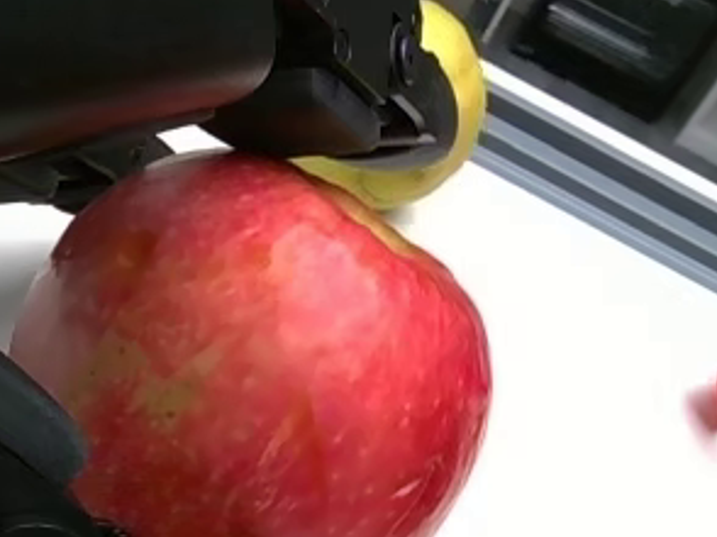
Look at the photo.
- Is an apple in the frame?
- Yes.
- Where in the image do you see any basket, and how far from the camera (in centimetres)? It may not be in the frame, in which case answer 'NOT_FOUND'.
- NOT_FOUND
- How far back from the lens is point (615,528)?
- 23.9 centimetres.
